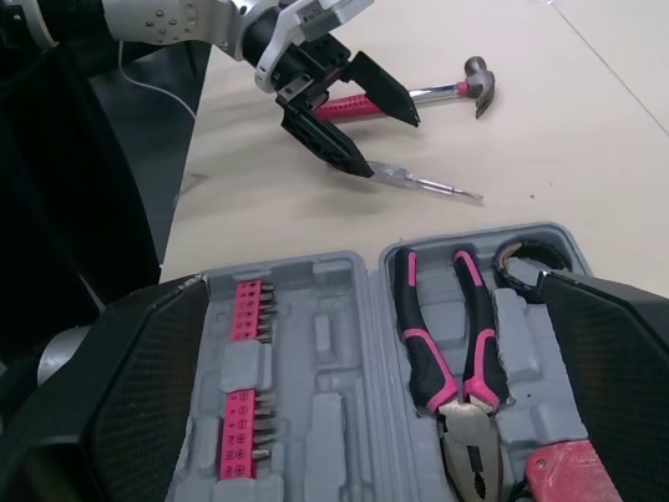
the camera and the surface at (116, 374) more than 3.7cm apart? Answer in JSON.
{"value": true}
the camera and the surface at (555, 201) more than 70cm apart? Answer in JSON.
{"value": false}
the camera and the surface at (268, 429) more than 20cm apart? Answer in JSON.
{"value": true}
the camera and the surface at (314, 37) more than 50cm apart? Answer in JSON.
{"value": false}
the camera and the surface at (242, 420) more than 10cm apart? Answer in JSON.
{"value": true}
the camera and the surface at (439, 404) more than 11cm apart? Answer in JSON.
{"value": true}
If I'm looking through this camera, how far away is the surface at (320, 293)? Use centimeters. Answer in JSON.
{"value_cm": 31}
